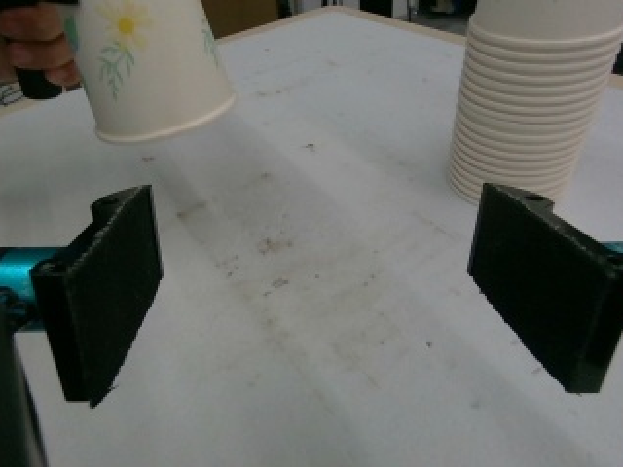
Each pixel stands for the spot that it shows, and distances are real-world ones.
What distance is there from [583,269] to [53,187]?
0.359m

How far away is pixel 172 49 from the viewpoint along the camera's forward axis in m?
0.164

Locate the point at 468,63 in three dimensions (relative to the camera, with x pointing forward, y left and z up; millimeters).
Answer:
(241, -87, 95)

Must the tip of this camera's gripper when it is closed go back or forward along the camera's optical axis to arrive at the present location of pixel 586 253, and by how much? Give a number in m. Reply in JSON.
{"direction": "back", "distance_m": 0.034}

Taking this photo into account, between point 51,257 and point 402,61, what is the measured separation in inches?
17.73

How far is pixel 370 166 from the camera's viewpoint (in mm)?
314

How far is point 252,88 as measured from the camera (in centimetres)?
43.7

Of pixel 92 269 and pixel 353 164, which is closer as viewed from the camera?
pixel 92 269

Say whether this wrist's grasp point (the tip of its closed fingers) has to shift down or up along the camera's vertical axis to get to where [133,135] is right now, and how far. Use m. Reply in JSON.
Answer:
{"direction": "up", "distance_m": 0.048}

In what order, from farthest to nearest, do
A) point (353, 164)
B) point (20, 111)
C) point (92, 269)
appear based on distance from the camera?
point (20, 111), point (353, 164), point (92, 269)

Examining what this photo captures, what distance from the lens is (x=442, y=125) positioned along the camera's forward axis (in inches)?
13.74

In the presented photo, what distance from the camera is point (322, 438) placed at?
171mm

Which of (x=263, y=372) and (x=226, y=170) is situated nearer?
(x=263, y=372)

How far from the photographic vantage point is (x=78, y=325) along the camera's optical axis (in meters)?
0.070

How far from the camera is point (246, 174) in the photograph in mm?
318

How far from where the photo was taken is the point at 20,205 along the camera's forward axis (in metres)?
0.311

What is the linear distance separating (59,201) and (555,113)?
33.2 centimetres

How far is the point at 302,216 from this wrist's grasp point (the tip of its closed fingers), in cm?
16.4

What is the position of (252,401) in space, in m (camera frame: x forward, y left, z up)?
(0.184, 0.026, -0.074)

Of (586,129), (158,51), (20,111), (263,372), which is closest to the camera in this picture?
(158,51)

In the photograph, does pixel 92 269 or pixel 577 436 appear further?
pixel 577 436

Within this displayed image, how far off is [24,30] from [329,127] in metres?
0.226

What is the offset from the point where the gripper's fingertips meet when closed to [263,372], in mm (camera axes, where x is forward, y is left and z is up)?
(82, 23, -58)

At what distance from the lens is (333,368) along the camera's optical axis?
19.4 cm

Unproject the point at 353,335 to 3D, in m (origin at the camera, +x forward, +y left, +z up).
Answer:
(0.206, -0.020, -0.049)

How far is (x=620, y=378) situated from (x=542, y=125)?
0.126m

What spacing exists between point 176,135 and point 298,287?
0.339ft
